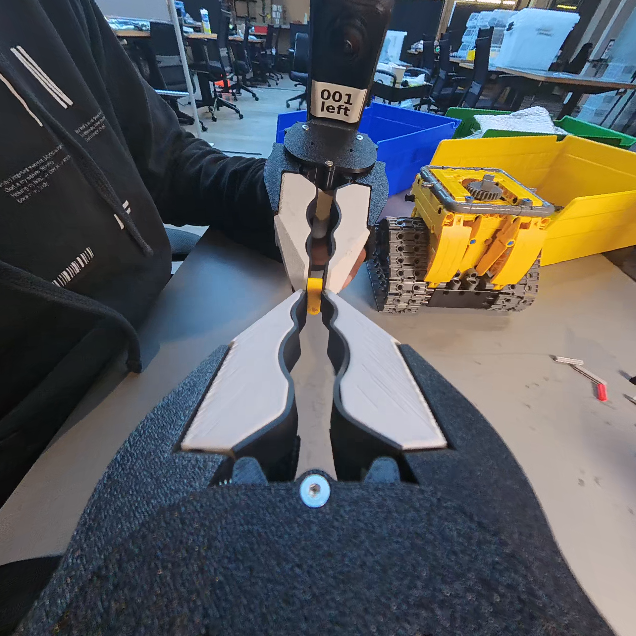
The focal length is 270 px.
Query: What's the range from the camera to the surface at (243, 404)? Report lengths in cm.
Result: ~7.3 cm
Query: Compared with the surface at (506, 204), is the surface at (429, 367) closer to the camera? Yes or no?
Result: yes
Query: Guess how far the surface at (528, 366) is from the lens. Report lengths in cm.
Result: ~24.5 cm
Query: I wonder if the surface at (423, 207) is further away from the camera than the surface at (608, 83). Yes or no?
Result: no
